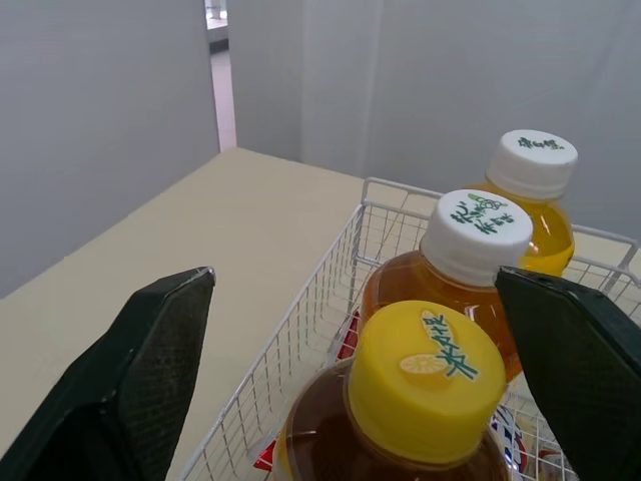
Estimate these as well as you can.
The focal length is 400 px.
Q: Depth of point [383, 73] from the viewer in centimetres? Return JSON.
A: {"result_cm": 80.0}
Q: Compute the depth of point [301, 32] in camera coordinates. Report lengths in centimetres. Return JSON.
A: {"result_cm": 73.1}
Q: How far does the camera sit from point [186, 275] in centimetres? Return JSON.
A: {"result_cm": 8.9}
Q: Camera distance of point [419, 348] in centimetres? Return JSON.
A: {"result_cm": 7.4}
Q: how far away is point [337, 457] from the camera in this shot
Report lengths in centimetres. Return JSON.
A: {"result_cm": 8.2}
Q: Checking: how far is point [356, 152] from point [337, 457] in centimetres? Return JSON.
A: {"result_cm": 86.8}
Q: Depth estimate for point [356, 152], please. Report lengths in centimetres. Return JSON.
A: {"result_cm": 91.0}
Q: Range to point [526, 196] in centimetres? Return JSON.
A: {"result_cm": 15.4}
